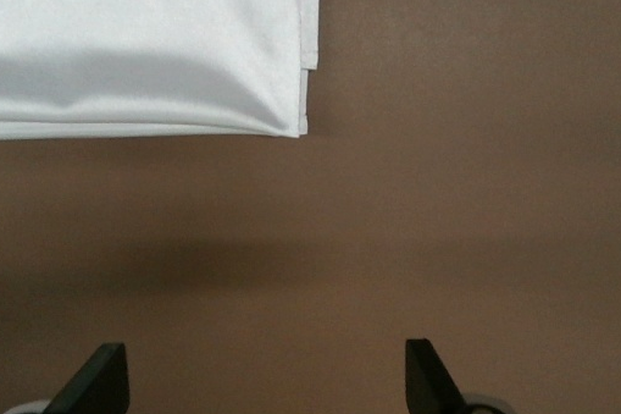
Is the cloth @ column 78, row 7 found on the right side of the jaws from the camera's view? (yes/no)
no
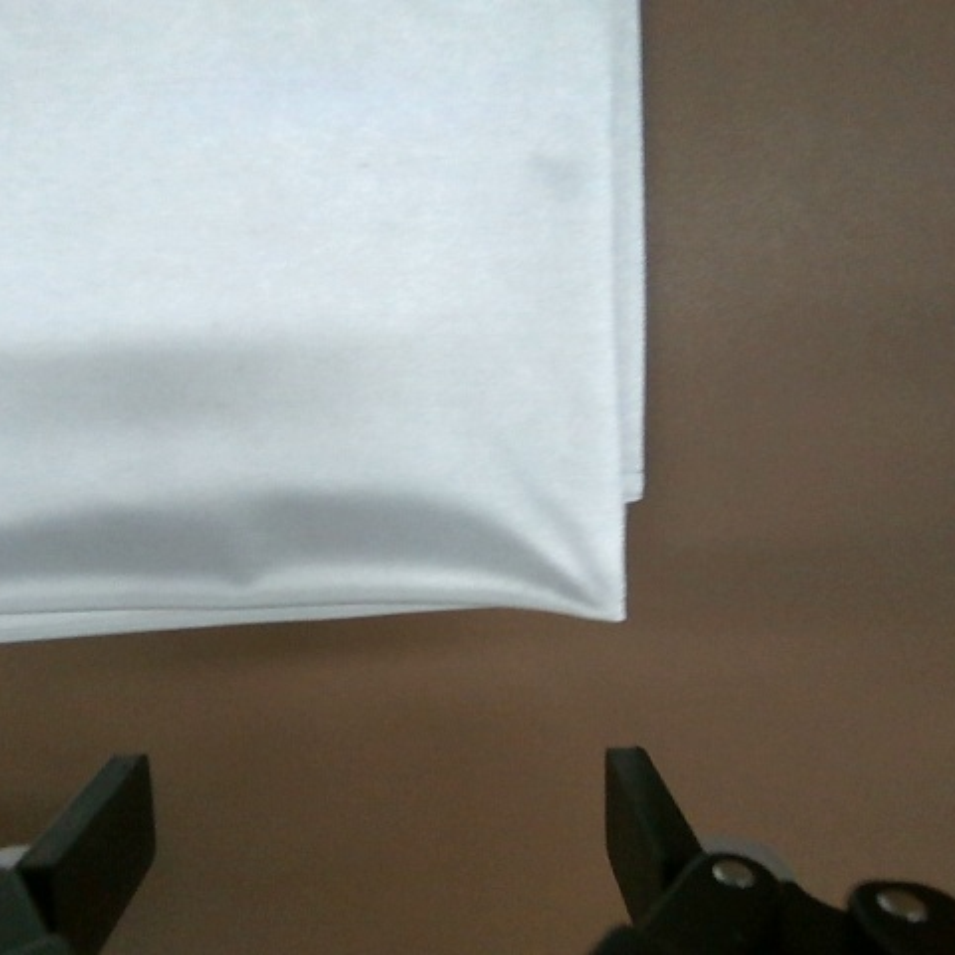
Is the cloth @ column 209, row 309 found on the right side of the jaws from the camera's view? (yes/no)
no
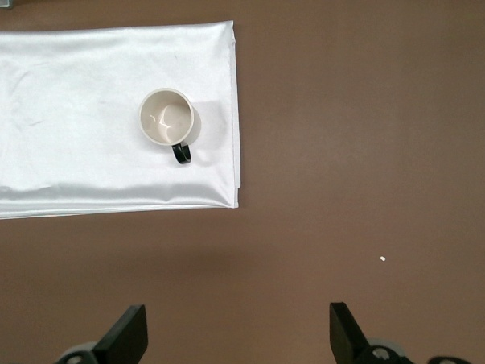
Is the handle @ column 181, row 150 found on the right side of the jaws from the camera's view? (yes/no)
no
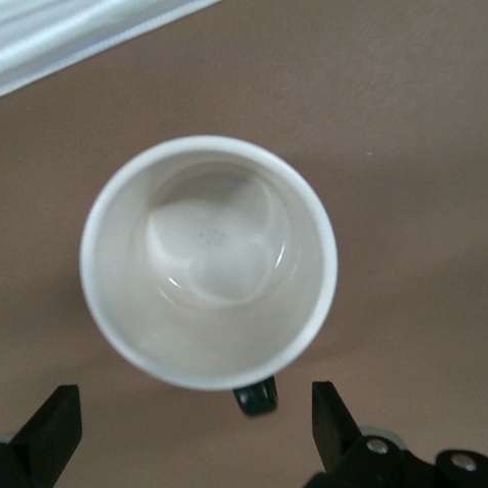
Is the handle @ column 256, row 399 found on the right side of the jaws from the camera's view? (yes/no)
yes
